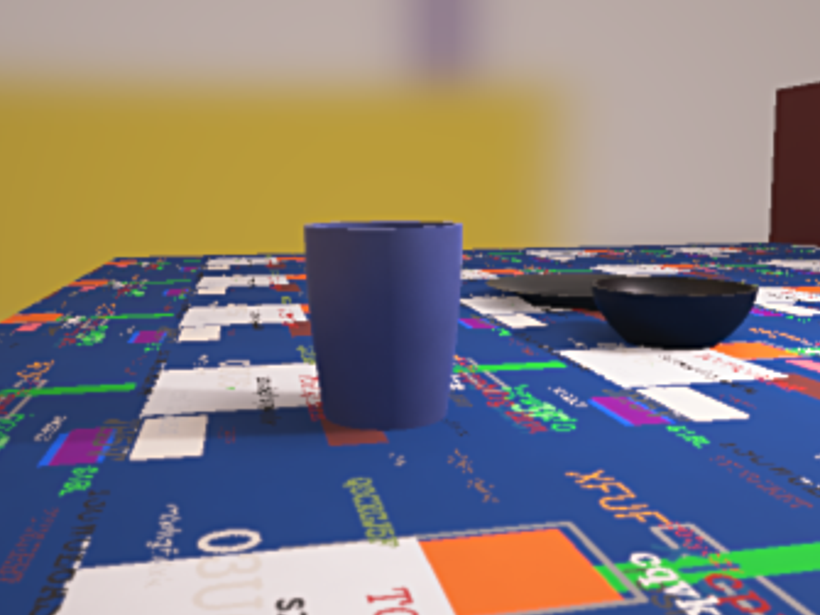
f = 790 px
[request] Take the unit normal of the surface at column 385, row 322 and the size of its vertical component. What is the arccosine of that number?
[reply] ~85 deg
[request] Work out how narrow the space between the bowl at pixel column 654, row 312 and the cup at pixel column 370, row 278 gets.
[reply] ~6.6 inches
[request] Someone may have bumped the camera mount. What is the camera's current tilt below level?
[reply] ~9 deg
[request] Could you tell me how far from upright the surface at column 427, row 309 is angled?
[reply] ~4 deg
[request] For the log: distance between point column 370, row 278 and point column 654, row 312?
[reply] ~9.4 inches
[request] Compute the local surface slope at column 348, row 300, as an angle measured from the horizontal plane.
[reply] ~86 deg
